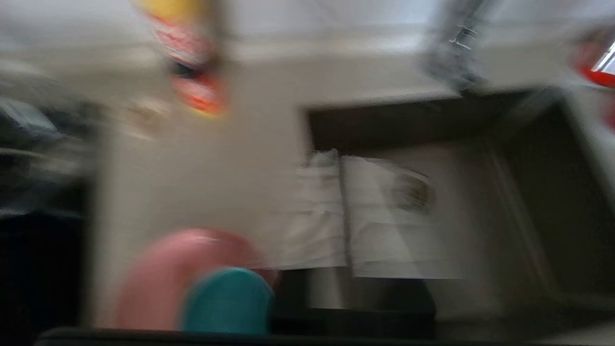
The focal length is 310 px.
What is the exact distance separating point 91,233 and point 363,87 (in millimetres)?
458

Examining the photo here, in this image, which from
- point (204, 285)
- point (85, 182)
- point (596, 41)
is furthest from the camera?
point (596, 41)

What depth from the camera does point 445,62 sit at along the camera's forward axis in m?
0.523

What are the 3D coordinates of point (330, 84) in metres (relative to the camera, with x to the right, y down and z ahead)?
(0.036, -0.157, 0.529)

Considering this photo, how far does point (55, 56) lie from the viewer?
429 millimetres

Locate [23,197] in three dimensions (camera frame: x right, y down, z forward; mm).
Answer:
(-362, 26, 391)

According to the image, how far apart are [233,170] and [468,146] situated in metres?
0.590

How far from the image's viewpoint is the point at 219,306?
0.368 meters

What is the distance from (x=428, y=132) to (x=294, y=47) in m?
0.335

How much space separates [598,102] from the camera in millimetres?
567

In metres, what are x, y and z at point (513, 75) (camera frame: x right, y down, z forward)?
(0.387, -0.194, 0.586)

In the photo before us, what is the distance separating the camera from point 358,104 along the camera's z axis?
52.9cm

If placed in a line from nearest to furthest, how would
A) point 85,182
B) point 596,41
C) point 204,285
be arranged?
point 204,285
point 85,182
point 596,41

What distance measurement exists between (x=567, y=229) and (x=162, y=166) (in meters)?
0.751

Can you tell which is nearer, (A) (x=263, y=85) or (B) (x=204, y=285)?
(B) (x=204, y=285)

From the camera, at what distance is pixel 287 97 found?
1.674 feet

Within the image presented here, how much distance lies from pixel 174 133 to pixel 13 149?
7.57 inches

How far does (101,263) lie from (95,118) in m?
0.213

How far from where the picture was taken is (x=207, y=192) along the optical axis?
437mm

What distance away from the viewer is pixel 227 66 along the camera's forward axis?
0.518m

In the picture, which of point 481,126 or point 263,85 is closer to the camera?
point 263,85

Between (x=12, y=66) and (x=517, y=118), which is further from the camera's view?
(x=517, y=118)

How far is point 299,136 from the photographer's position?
48.6cm
